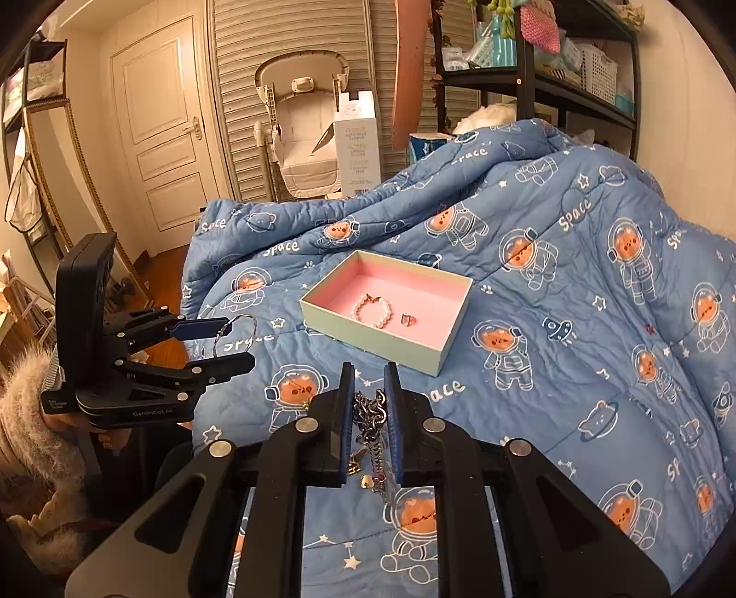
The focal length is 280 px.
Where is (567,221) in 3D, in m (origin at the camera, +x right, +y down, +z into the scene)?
(0.319, -0.121, 0.356)

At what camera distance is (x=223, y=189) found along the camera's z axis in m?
1.953

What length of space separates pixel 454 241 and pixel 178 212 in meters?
2.352

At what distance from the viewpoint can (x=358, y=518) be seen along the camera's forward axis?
20.0 cm

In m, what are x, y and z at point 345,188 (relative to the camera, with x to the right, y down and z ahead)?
(-0.061, -0.308, 0.761)

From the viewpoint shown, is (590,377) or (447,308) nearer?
(590,377)

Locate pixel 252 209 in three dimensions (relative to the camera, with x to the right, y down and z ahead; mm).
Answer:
(-241, -184, 539)

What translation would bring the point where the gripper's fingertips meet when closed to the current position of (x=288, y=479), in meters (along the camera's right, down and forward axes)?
(-0.019, 0.005, -0.076)

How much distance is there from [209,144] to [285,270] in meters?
1.962

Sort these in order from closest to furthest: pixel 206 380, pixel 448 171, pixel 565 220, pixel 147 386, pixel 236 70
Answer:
pixel 147 386 → pixel 206 380 → pixel 565 220 → pixel 448 171 → pixel 236 70

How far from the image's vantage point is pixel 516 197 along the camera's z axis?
15.11 inches

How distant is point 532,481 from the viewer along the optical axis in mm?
48

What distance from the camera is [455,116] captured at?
5.027ft

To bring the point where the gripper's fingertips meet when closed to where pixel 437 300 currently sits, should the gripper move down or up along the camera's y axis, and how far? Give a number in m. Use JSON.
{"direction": "up", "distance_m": 0.031}

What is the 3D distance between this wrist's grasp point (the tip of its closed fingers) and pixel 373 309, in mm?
295

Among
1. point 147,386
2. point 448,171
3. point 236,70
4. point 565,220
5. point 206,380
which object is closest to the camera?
point 147,386

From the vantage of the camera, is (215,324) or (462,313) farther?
(462,313)

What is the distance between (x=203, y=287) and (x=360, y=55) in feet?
4.966

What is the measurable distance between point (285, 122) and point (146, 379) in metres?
1.488

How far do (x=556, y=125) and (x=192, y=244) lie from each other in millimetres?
1689

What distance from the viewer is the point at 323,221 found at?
21.36 inches

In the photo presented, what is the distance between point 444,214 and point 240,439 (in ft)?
1.493

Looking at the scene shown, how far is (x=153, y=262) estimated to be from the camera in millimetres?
1943

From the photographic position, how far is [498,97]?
144.6 cm

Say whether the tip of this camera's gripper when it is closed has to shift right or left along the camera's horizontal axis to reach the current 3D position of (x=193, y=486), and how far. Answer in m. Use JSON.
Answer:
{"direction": "left", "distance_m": 0.043}

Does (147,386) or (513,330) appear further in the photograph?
(513,330)

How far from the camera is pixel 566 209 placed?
0.350 metres
